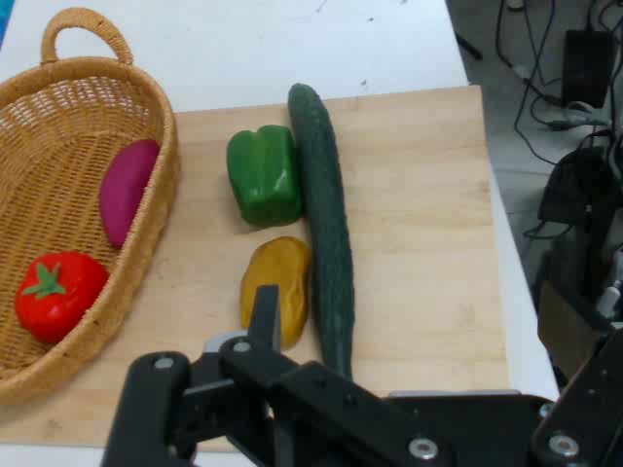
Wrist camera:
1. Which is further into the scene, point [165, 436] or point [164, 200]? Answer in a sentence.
My answer is point [164, 200].
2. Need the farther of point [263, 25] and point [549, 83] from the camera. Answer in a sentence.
Point [549, 83] is further away.
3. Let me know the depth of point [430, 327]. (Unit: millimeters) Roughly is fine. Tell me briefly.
478 mm from the camera.
